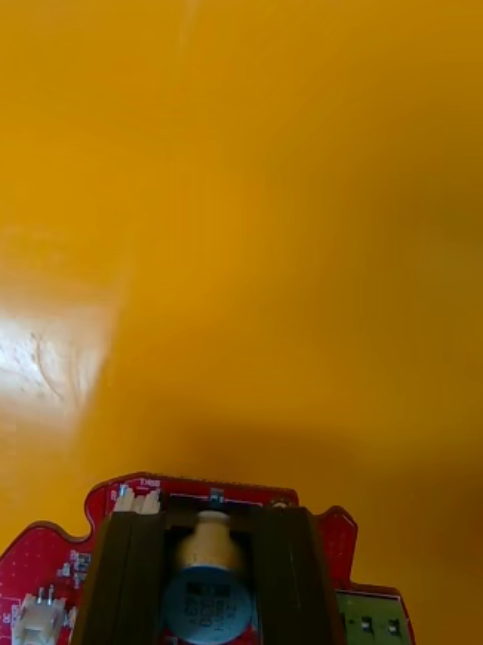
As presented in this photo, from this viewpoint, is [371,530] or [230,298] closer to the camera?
[230,298]

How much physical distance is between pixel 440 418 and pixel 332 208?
0.059m

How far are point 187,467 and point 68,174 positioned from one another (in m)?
0.081

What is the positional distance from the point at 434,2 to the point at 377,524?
0.126 metres

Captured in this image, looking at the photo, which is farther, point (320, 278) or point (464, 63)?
point (320, 278)

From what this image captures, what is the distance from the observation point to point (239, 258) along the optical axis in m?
0.127

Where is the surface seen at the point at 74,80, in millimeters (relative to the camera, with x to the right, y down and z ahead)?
(-33, -48, 111)

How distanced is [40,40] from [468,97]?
0.084 metres

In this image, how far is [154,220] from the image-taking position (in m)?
0.124

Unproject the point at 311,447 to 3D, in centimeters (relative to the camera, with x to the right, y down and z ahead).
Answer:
(1.7, 3.1, 15.1)

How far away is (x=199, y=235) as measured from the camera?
0.125 metres

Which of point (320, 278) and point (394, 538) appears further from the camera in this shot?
point (394, 538)

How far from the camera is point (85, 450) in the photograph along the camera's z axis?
0.156 m

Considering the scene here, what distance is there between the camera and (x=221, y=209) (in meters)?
0.122

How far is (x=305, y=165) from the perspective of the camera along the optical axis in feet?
0.382

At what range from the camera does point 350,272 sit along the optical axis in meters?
0.127

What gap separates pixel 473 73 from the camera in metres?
0.106

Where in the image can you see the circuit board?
(24, 601)
